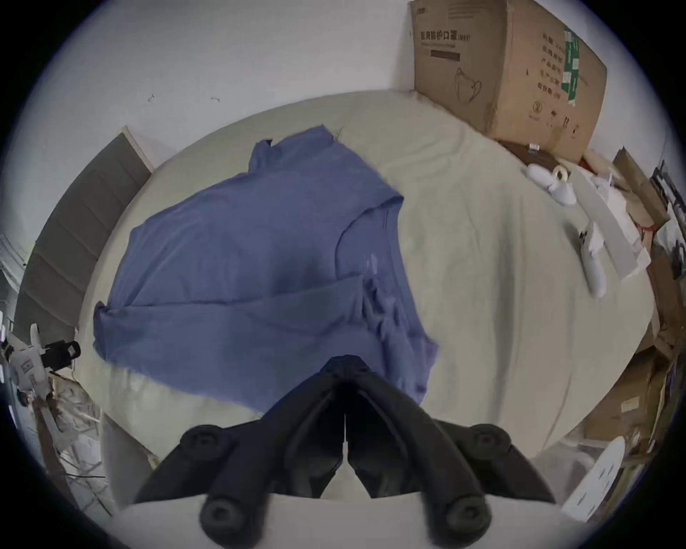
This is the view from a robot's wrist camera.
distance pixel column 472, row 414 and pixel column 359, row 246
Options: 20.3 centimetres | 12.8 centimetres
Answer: 20.3 centimetres
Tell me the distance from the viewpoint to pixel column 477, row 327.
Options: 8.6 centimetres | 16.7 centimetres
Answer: 16.7 centimetres
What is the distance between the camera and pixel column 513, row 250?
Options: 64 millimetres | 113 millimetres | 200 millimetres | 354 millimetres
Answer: 200 millimetres
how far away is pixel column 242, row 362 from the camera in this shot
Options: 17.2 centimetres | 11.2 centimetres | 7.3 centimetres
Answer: 17.2 centimetres
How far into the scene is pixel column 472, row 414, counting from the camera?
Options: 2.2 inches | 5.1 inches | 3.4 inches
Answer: 5.1 inches
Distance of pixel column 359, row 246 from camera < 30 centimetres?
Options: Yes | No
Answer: Yes
